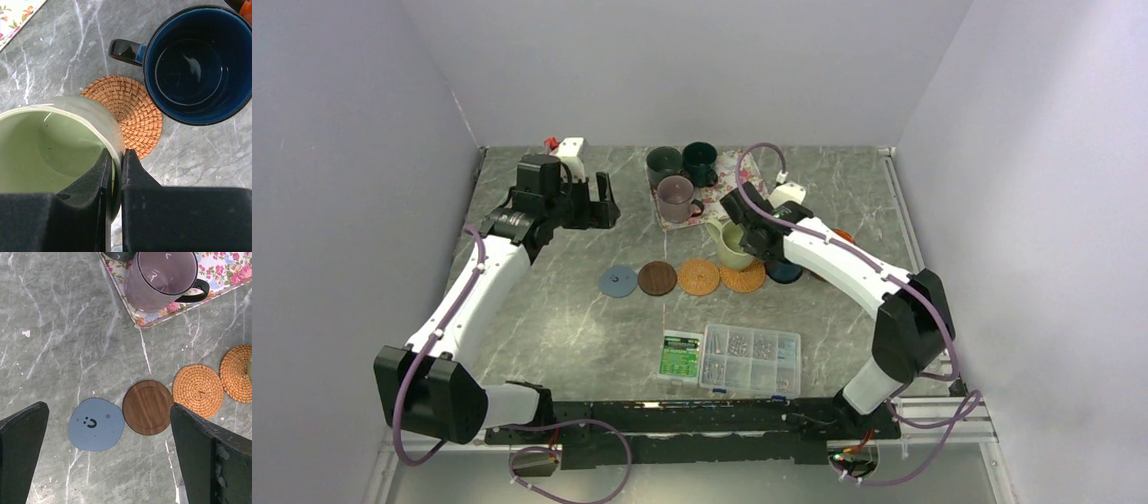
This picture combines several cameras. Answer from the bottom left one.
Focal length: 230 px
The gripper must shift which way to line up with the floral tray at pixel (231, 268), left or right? Right
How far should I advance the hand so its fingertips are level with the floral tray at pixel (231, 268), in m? 0.360 m
